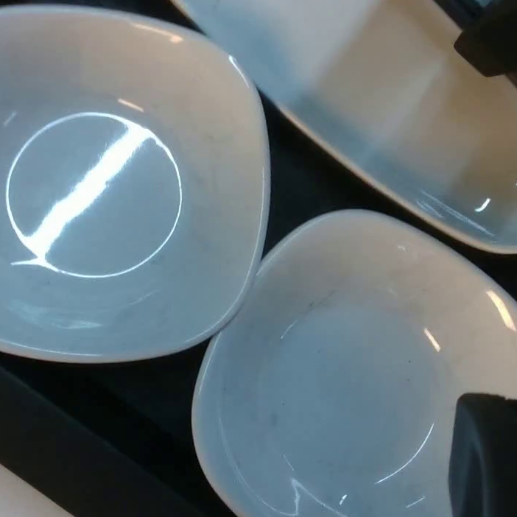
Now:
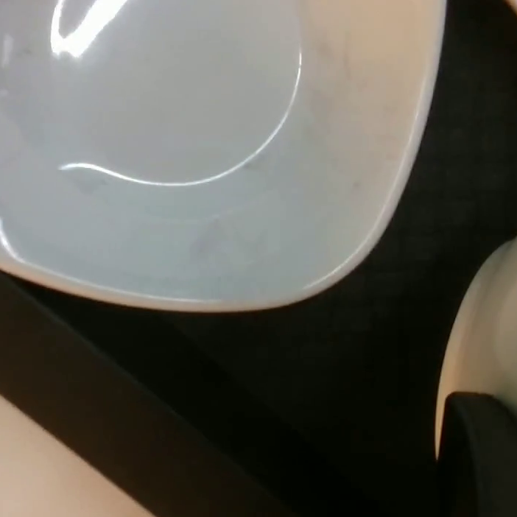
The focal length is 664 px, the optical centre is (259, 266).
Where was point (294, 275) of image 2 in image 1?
[191, 328]
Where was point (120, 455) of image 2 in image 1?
[70, 485]
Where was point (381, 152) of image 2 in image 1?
[243, 238]
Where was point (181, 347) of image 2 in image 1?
[114, 403]
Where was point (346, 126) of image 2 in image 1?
[218, 225]
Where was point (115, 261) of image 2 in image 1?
[59, 333]
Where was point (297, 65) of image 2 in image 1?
[181, 190]
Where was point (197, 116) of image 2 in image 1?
[113, 230]
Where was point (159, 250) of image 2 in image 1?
[91, 324]
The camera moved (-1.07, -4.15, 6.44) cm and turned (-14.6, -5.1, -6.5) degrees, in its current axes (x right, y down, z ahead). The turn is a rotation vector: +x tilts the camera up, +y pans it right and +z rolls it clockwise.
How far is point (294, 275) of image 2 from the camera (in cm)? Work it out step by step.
Match in image 1: (191, 328)
Lens distortion: small
Corrected for the turn = (191, 328) rotated by (14.6, 5.1, 6.5) degrees = (253, 153)
Disparity in y = 153 - 275 = -122 px
Pixels from centre = 153 - 266 = -113 px
Depth = (focal length · move down - pixels from centre · move ahead) / disparity = (664 · (-4.15) - (-113) · 6.44) / (-122) = (-2755.6 - (-727.72)) / (-122) = -2027.88 / (-122) = 16.6 cm
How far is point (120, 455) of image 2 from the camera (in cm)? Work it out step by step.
Match in image 1: (70, 485)
Lens distortion: small
Corrected for the turn = (70, 485) rotated by (14.6, 5.1, 6.5) degrees = (127, 288)
Disparity in y = 288 - 455 = -167 px
Pixels from centre = 288 - 266 = 22 px
Depth = (focal length · move down - pixels from centre · move ahead) / disparity = (664 · (-4.15) - 22 · 6.44) / (-167) = (-2755.6 - 141.68) / (-167) = -2897.28 / (-167) = 17.3 cm
